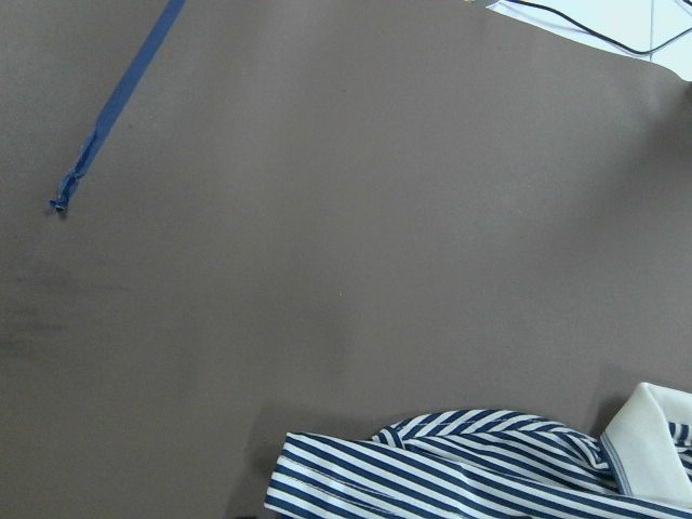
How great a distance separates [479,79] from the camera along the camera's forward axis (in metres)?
0.346

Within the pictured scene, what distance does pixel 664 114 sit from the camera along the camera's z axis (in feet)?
1.191

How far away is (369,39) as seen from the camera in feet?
1.120

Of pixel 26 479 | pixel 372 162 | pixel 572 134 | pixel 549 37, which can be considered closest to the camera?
pixel 26 479

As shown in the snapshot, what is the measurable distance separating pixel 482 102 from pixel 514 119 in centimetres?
2.4

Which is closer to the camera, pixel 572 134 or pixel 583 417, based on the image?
pixel 583 417

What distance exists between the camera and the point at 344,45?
1.102 feet

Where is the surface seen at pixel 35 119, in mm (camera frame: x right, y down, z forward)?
(-174, -80, 280)

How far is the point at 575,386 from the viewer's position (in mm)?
276

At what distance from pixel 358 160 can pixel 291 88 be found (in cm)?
6.4

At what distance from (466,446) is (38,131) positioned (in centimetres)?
28.4

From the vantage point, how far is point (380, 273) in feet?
0.922

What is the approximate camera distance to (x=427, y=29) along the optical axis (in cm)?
35.4

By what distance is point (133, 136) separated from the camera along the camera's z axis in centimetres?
28.6

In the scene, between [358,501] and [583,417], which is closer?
[358,501]

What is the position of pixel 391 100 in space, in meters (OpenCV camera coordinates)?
(0.029, -0.106, 0.327)

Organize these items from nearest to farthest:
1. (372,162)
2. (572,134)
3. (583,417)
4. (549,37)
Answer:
(583,417) < (372,162) < (572,134) < (549,37)

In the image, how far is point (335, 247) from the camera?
28.2 cm

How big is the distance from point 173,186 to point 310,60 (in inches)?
4.92

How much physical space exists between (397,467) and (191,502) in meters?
0.094

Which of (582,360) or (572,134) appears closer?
(582,360)

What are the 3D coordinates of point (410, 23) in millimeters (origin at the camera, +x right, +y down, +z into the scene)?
(45, -168, 353)

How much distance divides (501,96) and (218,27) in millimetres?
193
